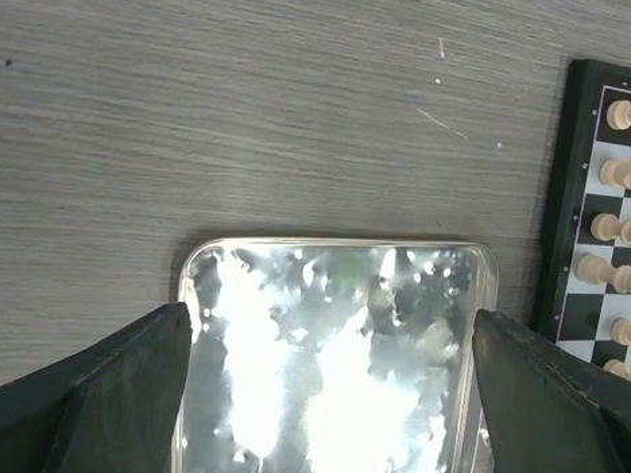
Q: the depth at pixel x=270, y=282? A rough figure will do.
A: 12 inches.
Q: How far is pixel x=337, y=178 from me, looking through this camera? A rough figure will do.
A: 12 inches.
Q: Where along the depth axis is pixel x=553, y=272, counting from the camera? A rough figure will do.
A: 14 inches.
